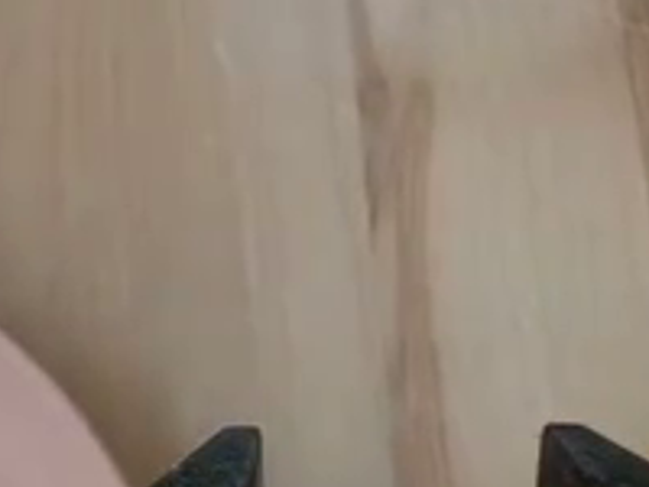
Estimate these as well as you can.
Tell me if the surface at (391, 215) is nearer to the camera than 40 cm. yep
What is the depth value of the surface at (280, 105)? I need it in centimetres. It's 19.7 cm away.
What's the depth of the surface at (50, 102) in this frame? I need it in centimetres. The camera is 21.0 cm from the surface at (50, 102).
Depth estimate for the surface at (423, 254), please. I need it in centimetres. Roughly 18.2 cm from the viewpoint.
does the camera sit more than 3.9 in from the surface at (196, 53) yep
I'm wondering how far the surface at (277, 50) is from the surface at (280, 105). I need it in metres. Roughly 0.011 m in a straight line.
